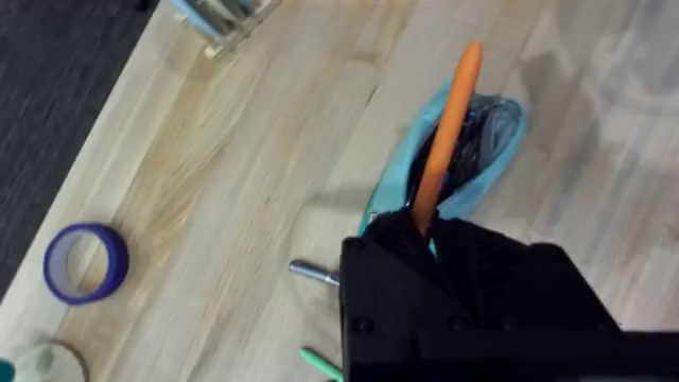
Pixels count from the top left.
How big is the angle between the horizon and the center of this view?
About 80 deg.
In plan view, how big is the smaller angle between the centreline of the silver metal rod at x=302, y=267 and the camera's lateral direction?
About 17 deg.
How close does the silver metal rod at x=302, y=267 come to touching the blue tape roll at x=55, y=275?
About 20.3 centimetres.
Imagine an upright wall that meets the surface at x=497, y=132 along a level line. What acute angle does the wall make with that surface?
About 26 deg.
